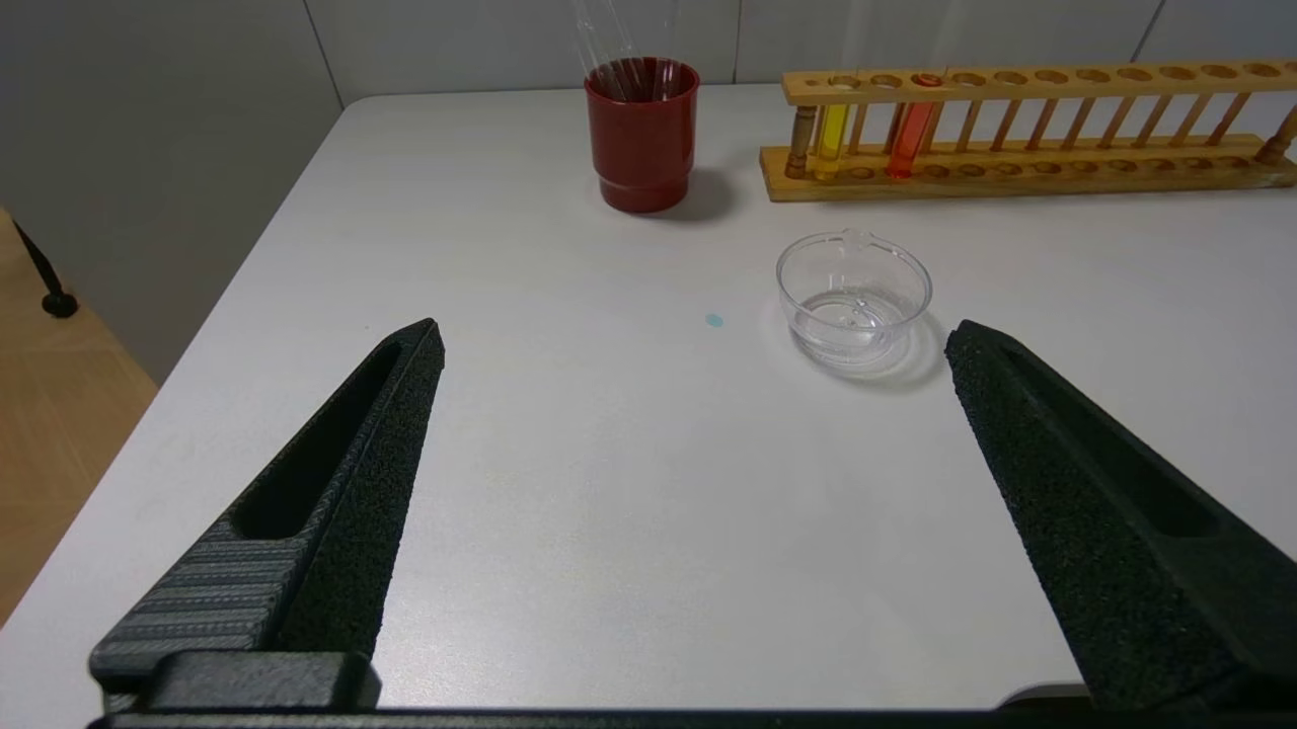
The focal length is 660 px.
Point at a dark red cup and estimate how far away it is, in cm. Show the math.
Location: (641, 130)
Opposite edges: (591, 144), (693, 135)
Size in the image = sqrt((693 - 591)**2 + (144 - 135)**2) = 102 px
Physical size ~ 7.3 cm
Depth = focal length * physical size / size in the image = 660 * 7.3 / 102 = 47.2 cm
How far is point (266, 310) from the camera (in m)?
0.431
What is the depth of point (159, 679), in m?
0.061
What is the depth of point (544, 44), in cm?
64.1
